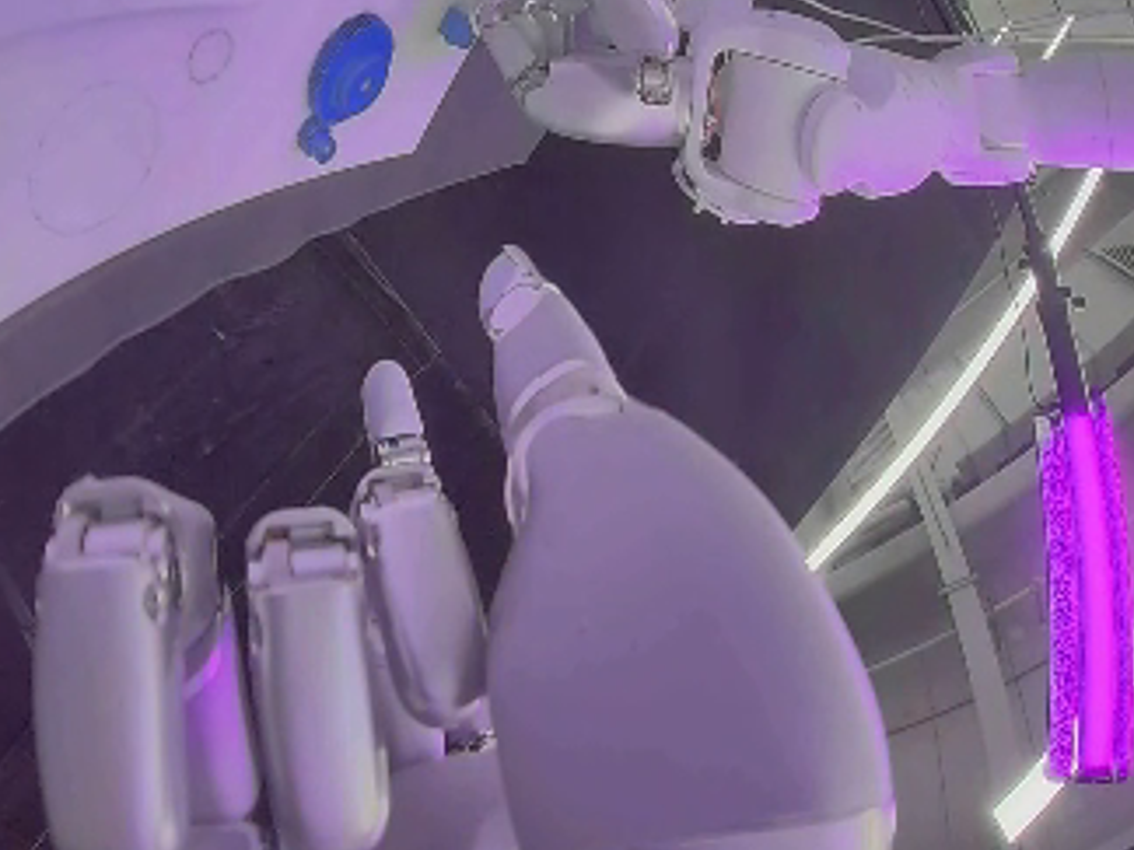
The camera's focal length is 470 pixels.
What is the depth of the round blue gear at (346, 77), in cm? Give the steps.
Actual size ≈ 5.8 cm
Edge pixels: (326, 119), (377, 16)
Size in pixels = √((377 - 326)² + (119 - 16)²) = 115 px
Depth = focal length × actual size / size in pixels = 470 × 5.8 / 115 = 23.7 cm
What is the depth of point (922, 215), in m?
0.94
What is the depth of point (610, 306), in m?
1.05
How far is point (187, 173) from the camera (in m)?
0.19
